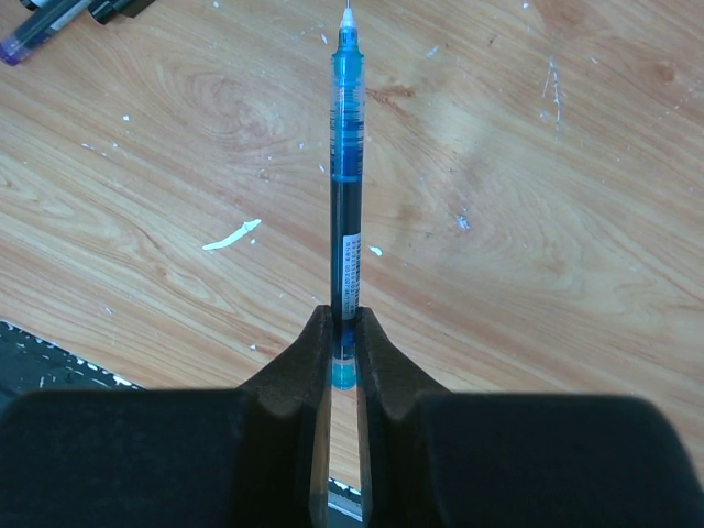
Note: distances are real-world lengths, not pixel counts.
The distance of point column 617, row 297 from point column 353, row 101 is about 7 inches.
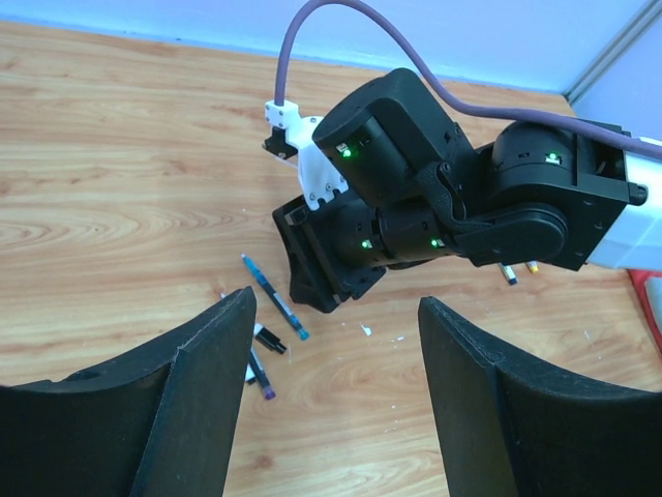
The distance of point column 471, row 71 from point column 375, row 342 is about 25 inches.
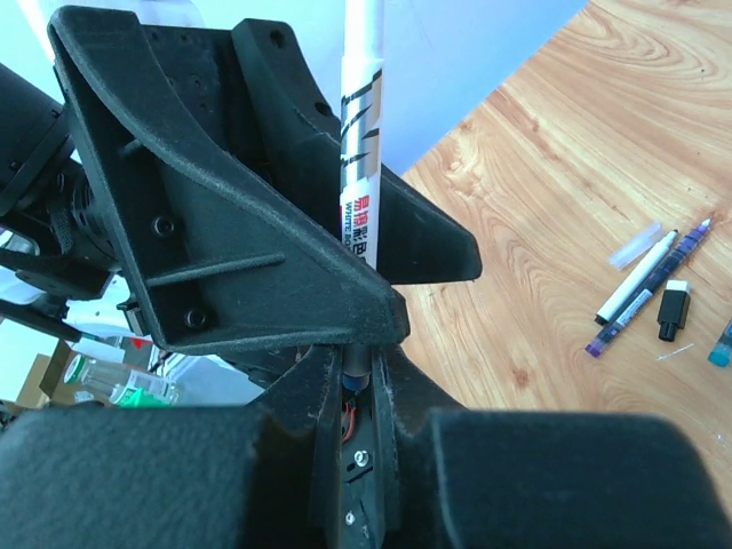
The distance of point column 607, row 323 from point column 173, row 133 is about 12 inches.
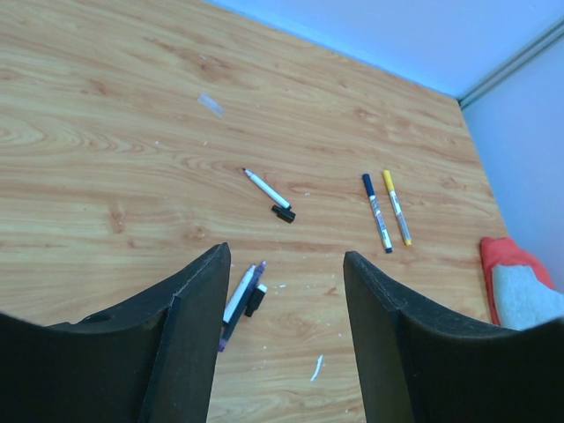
The distance of point column 218, row 58 from point column 44, row 107 is about 10 inches.
